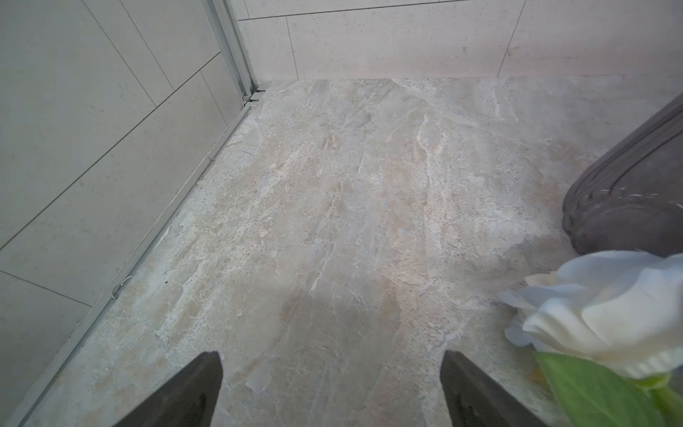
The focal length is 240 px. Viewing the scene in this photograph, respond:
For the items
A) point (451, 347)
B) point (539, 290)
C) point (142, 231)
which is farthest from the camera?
point (142, 231)

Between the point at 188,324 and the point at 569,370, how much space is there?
0.742 feet

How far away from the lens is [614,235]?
14.6 cm

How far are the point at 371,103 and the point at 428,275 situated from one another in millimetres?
227

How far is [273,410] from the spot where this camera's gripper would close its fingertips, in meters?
0.079

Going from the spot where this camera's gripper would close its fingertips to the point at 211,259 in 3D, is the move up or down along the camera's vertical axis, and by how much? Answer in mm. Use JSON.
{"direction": "up", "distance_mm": 20}

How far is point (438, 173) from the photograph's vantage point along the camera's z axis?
22.8 cm

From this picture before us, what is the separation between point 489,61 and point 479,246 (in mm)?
279

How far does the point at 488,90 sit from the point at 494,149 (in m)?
0.106

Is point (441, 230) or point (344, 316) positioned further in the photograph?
point (441, 230)

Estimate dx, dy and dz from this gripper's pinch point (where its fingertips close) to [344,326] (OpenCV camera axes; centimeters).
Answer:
(0.8, 1.6, 6.8)

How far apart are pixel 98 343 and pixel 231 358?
0.109 m

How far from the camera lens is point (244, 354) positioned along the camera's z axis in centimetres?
16.1

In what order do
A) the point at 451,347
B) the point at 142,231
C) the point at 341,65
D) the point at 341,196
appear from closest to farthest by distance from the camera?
1. the point at 451,347
2. the point at 341,196
3. the point at 142,231
4. the point at 341,65

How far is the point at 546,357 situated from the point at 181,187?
1.258 ft

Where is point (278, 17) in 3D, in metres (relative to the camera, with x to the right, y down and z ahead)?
(-0.080, -0.281, 0.350)

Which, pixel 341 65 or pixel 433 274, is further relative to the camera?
pixel 341 65

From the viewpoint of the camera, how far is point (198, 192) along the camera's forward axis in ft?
0.852

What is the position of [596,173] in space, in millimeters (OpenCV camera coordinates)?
(178, -31, 161)

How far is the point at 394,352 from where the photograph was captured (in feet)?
0.493

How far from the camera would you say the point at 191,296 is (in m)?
0.190

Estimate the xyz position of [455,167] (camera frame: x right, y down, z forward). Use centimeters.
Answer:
(11.8, -4.9, 23.0)

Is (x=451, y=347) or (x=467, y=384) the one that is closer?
(x=467, y=384)

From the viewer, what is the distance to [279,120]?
0.320 metres

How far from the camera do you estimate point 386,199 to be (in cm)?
21.9

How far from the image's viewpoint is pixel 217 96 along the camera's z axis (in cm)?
36.0

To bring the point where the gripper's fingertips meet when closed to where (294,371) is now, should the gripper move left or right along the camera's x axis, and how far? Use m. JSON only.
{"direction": "left", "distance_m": 0.024}
